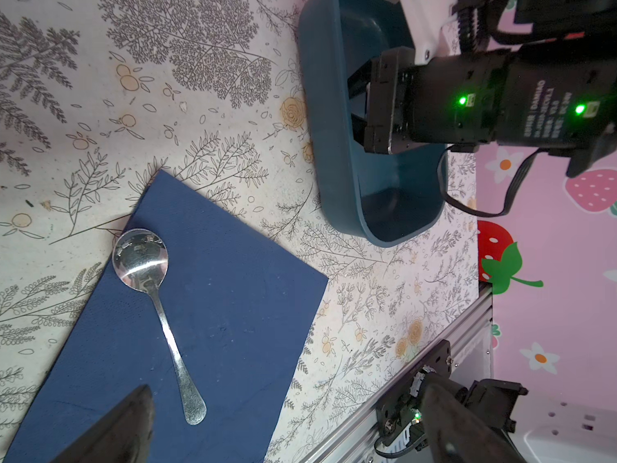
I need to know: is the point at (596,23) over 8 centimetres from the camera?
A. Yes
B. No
A. Yes
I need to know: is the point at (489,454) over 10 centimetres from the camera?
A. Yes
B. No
B. No
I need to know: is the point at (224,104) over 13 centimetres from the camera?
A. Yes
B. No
A. Yes
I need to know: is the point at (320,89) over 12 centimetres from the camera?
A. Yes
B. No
A. Yes
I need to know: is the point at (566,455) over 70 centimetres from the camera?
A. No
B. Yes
A. No
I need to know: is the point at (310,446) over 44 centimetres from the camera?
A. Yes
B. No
B. No
